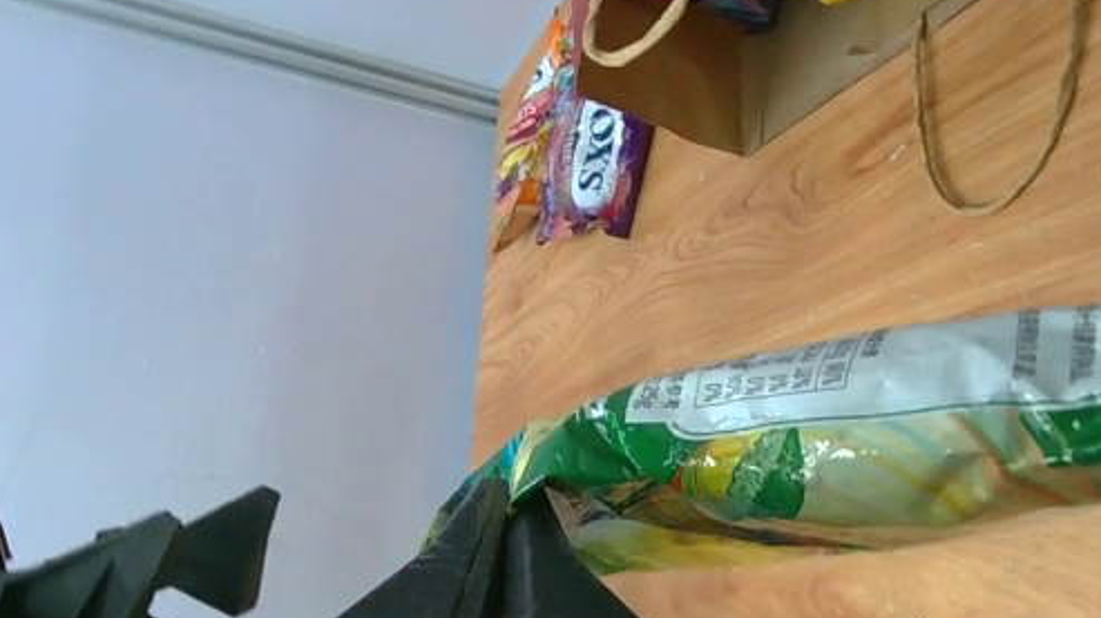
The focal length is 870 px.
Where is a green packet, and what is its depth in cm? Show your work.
Location: (894, 438)
Edges: (844, 340), (874, 548)
Apparent size = sqrt((874 - 844)**2 + (548 - 340)**2) = 210 px
Real size ~ 2.8 cm
Distance from the camera = focal length * real size / apparent size = 870 * 2.8 / 210 = 11.6 cm
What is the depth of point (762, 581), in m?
0.407
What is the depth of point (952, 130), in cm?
33.6
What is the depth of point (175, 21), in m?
0.880
